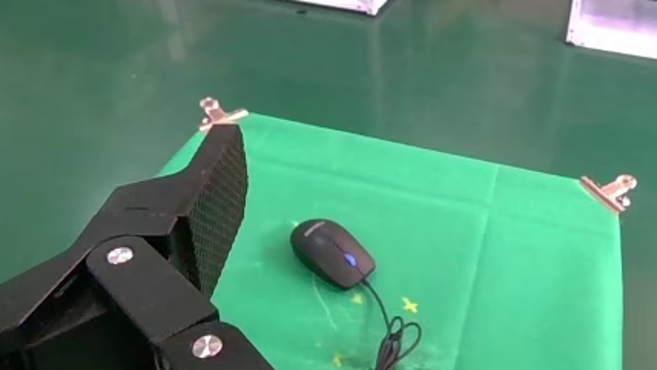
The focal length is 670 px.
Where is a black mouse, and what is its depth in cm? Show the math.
Position in the image: (330, 252)
Edges: (299, 225), (363, 280)
Size in pixels = sqrt((363 - 299)^2 + (280 - 225)^2) = 84 px
True size: about 9.7 cm
Distance = focal length * true size / size in pixels = 670 * 9.7 / 84 = 77.4 cm
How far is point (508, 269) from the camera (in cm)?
77.1
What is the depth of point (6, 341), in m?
0.092
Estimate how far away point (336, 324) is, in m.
0.688
